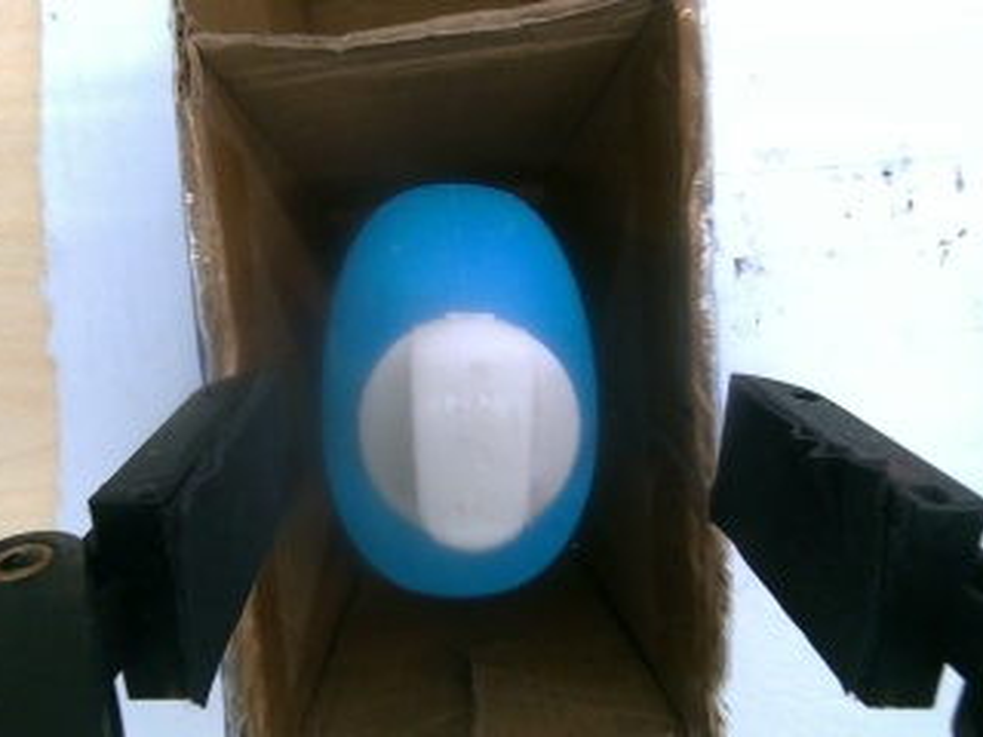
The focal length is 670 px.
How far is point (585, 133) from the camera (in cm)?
18.8
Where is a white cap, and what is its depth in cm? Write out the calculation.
Position in the image: (471, 431)
Opposite edges: (390, 349), (545, 503)
Size in the image = √((545 − 390)² + (503 − 349)²) = 218 px
Actual size ≈ 3.1 cm
Distance = focal length × actual size / size in the image = 670 × 3.1 / 218 = 9.5 cm
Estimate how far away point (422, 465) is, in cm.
9.2
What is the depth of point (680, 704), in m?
0.141
